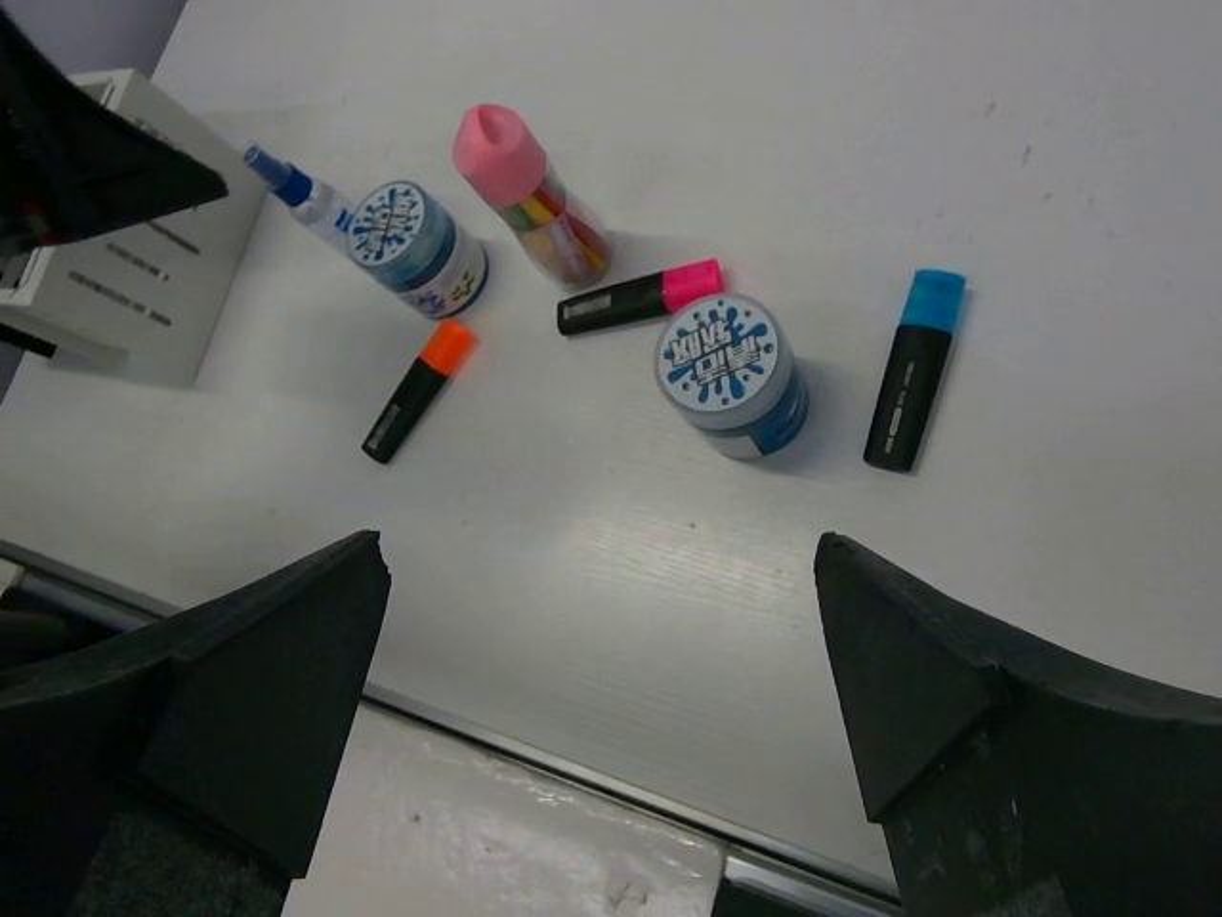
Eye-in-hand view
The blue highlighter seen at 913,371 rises 16 mm from the work surface.
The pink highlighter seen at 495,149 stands 129 mm high.
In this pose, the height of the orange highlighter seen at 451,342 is 16 mm.
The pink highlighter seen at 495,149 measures 35 mm across.
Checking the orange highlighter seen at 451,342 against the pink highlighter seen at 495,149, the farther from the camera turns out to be the orange highlighter.
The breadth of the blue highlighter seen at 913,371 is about 25 mm.
